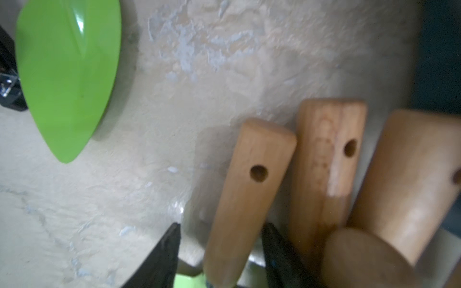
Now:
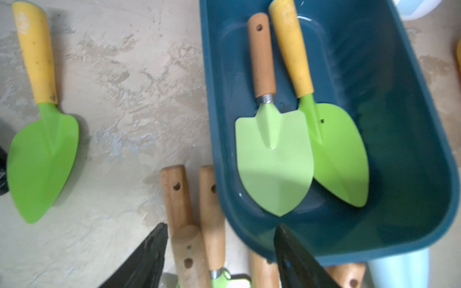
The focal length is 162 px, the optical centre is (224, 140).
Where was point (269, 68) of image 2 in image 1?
out of view
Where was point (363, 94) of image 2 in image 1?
out of view
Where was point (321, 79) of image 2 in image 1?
out of view
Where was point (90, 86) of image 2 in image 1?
out of view
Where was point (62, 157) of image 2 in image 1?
[98, 61]
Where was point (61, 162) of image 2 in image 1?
[96, 70]
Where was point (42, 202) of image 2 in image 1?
[76, 133]
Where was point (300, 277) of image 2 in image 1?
on the gripper
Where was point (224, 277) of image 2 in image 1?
out of view
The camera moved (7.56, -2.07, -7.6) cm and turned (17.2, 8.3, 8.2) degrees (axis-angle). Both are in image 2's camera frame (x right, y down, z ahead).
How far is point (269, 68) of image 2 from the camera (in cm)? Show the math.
In image 1: out of view, so can't triangulate
Estimated depth ≈ 16.6 cm
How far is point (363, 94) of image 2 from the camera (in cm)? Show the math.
In image 1: out of view, so can't triangulate
Estimated depth ≈ 16.4 cm
